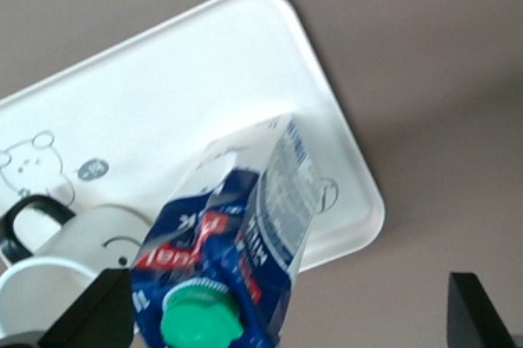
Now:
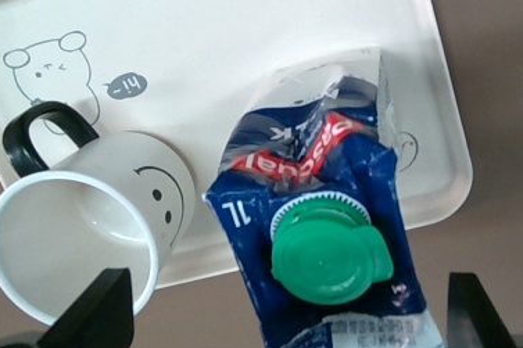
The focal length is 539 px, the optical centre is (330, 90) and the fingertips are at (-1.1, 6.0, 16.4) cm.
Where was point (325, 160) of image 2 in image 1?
[200, 252]
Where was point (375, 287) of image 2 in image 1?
[233, 342]
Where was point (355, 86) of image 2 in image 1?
[237, 179]
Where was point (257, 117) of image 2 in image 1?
[171, 208]
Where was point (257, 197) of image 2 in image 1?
[150, 288]
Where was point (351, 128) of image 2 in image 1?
[213, 228]
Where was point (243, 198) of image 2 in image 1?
[143, 288]
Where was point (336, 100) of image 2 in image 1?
[218, 196]
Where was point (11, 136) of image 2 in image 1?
[0, 231]
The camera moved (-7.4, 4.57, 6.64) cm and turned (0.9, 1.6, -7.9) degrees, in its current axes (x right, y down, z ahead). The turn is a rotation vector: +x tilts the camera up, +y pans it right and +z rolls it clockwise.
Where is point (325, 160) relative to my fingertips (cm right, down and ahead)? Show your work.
Match in image 1: (200, 252)
Lens distortion: small
With the camera's turn undone = (200, 252) rotated by (-0.9, -1.6, 7.9) degrees = (161, 242)
Shift in x = 161 - 325 = -164 px
Pixels from centre = 161 - 330 = -169 px
Depth = (focal length · move right - pixels from centre · move ahead) / shift = (539 · (-7.4) - (-169) · 6.64) / (-164) = (-3988.6 - (-1122.16)) / (-164) = -2866.44 / (-164) = 17.5 cm
Right of the camera = (x - centre x) · depth / focal length = (325 - 330) · 17.5 / 539 = -0.2 cm
Down from the camera = (y - centre y) · depth / focal length = (160 - 90) · 17.5 / 539 = 2.3 cm
Offset = (right, down, depth) - fingertips = (-0.2, 2.3, 17.5) - (-1.1, 6.0, 16.4) = (0.9, -3.7, 1.1) cm
If I closed now, would that point be between the fingertips? no
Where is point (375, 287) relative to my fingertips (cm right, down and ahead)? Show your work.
Match in image 1: (233, 342)
Lens distortion: small
With the camera's turn undone = (233, 342) rotated by (-0.9, -1.6, 7.9) degrees = (182, 337)
Shift in x = 182 - 375 = -193 px
Pixels from centre = 182 - 330 = -148 px
Depth = (focal length · move right - pixels from centre · move ahead) / shift = (539 · (-7.4) - (-148) · 6.64) / (-193) = (-3988.6 - (-982.72)) / (-193) = -3005.88 / (-193) = 15.6 cm
Right of the camera = (x - centre x) · depth / focal length = (375 - 330) · 15.6 / 539 = 1.3 cm
Down from the camera = (y - centre y) · depth / focal length = (287 - 90) · 15.6 / 539 = 5.7 cm
Offset = (right, down, depth) - fingertips = (1.3, 5.7, 15.6) - (-1.1, 6.0, 16.4) = (2.4, -0.3, -0.8) cm
If I closed now, would that point be between the fingertips? maybe
